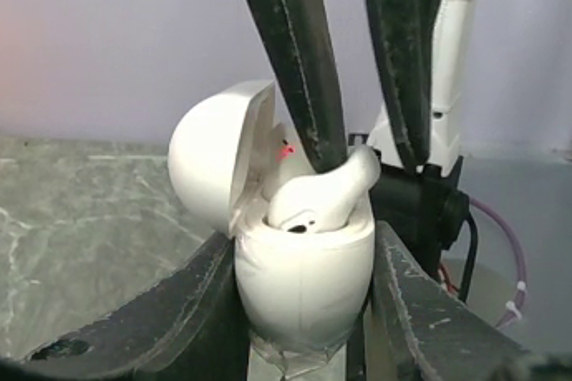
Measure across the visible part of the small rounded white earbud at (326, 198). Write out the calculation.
Real size: about 1.0 cm
Edge pixels: (315, 175), (340, 227)
Size in pixels = sqrt((340 - 315)^2 + (227 - 175)^2) = 58 px
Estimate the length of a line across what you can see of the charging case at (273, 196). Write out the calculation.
Real size: about 4.6 cm
Edge pixels: (215, 95), (349, 330)
Size in pixels = sqrt((349 - 215)^2 + (330 - 95)^2) = 271 px
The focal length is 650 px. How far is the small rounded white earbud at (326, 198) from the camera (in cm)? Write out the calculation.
Depth = focal length * real size / size in pixels = 650 * 1.0 / 58 = 11.2 cm
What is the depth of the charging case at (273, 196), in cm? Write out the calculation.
Depth = focal length * real size / size in pixels = 650 * 4.6 / 271 = 11.0 cm
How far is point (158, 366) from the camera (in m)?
0.068
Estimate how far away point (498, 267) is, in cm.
62.7
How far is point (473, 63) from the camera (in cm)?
78.8
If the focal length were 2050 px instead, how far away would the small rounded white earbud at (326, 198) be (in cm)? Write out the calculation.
Depth = focal length * real size / size in pixels = 2050 * 1.0 / 58 = 35.3 cm
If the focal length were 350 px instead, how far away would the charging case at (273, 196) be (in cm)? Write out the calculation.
Depth = focal length * real size / size in pixels = 350 * 4.6 / 271 = 5.9 cm
